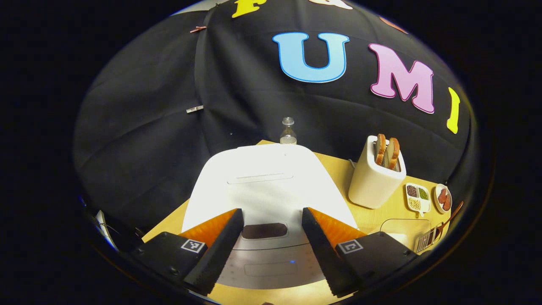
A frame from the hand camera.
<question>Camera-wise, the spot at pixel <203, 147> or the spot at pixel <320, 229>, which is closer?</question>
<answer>The spot at pixel <320, 229></answer>
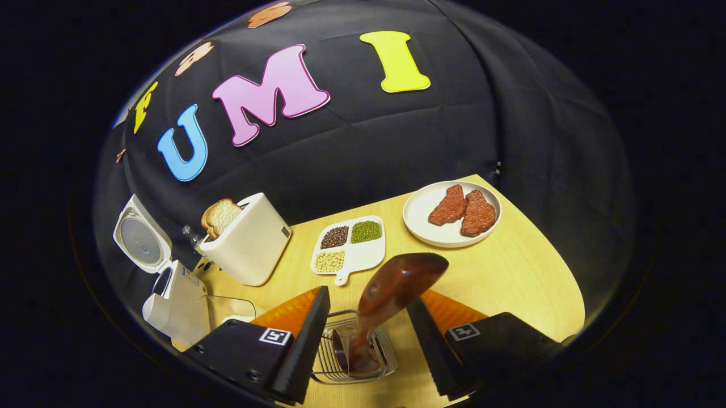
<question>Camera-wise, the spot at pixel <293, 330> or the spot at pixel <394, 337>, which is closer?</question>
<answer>The spot at pixel <293, 330></answer>
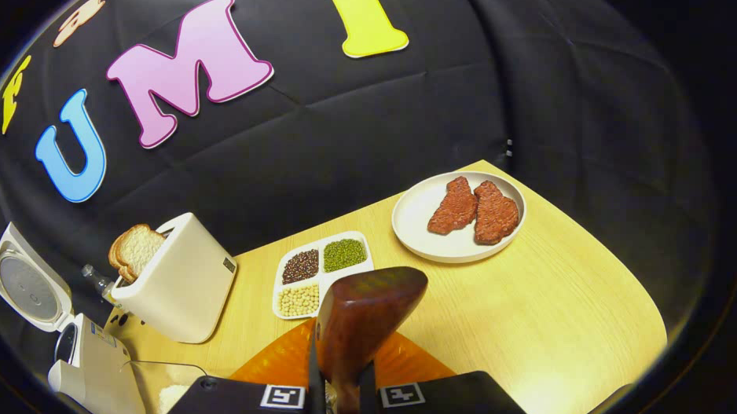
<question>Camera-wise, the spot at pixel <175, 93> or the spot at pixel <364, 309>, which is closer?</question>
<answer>The spot at pixel <364, 309></answer>
